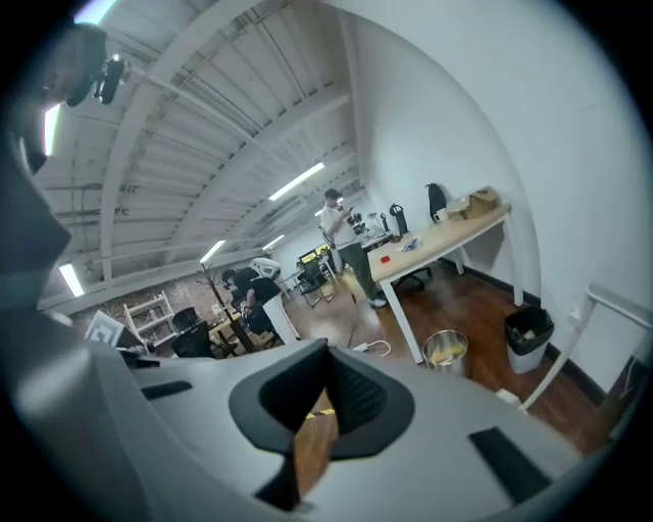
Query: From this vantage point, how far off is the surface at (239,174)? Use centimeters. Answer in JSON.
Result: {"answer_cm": 204.7}
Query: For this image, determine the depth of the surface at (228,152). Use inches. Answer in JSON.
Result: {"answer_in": 72.7}
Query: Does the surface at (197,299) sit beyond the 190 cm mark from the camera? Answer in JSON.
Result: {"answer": true}
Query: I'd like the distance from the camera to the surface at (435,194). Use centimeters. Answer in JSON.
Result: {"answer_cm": 131.5}
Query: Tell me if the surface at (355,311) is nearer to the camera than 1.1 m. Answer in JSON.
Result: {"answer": false}
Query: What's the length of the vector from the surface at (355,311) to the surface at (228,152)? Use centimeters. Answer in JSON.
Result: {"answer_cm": 314.8}
